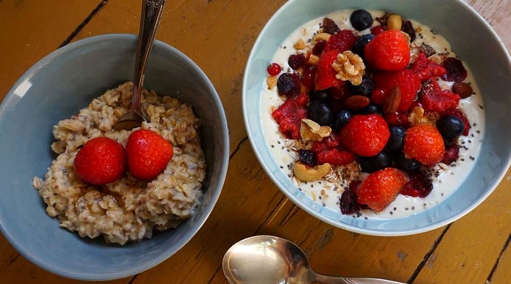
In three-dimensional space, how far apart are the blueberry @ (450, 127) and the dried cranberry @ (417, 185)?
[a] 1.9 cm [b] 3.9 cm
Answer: b
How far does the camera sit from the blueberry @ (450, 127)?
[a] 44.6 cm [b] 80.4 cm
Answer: a
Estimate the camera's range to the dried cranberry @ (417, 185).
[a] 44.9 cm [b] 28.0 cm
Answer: a
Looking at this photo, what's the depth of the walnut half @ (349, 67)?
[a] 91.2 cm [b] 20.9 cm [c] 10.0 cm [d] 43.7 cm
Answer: d
